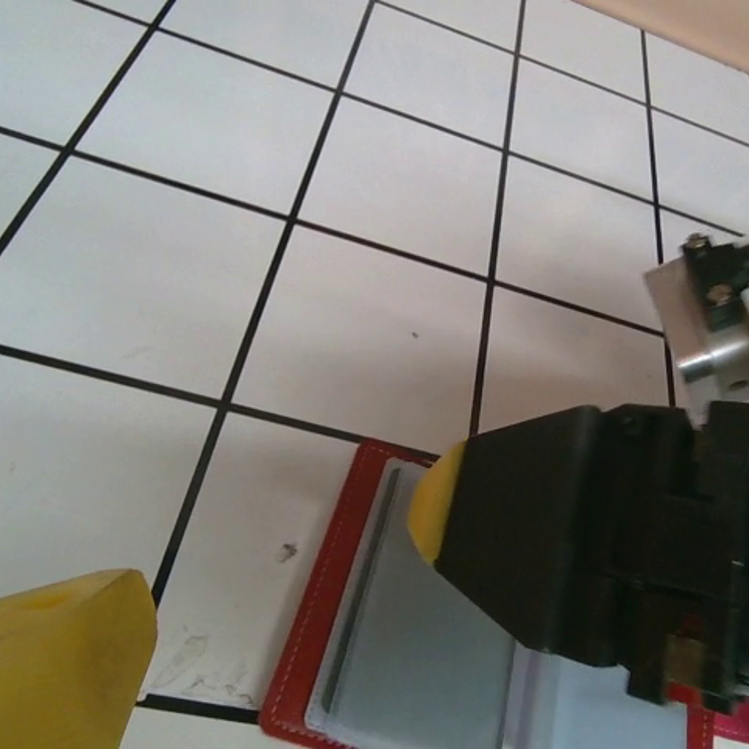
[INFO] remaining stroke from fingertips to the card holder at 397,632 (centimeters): 8.0
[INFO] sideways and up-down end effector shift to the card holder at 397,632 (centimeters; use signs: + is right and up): -1.9, -9.8
